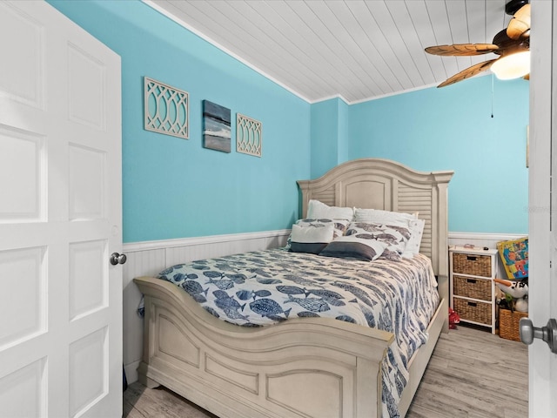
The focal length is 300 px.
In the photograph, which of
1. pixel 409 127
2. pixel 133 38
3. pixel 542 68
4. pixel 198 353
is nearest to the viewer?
pixel 542 68

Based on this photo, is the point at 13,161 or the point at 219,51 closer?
the point at 13,161

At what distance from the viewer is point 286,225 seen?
3598 mm

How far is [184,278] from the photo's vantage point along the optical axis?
1828mm

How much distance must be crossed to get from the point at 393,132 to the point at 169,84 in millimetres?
2621

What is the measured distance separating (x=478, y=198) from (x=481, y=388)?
6.31 feet

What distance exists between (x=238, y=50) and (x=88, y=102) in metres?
1.73

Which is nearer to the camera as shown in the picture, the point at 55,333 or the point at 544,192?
the point at 544,192

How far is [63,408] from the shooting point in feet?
4.03

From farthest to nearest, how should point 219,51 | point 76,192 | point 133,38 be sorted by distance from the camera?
point 219,51
point 133,38
point 76,192

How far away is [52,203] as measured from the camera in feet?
3.92

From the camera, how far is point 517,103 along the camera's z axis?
2916mm

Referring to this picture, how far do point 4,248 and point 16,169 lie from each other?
11.2 inches

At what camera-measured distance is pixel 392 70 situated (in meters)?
3.08

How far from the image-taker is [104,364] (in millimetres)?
1475

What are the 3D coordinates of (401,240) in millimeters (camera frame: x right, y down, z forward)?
(1073, 277, 2605)

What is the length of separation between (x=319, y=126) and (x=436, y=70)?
4.60 ft

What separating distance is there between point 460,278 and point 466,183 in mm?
1002

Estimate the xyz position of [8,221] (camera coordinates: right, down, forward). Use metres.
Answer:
(-0.94, 0.04, 1.04)

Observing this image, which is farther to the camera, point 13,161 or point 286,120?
point 286,120

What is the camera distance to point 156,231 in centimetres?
215

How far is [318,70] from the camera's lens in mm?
3092

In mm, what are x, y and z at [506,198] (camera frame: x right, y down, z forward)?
(2272, -100, 2975)
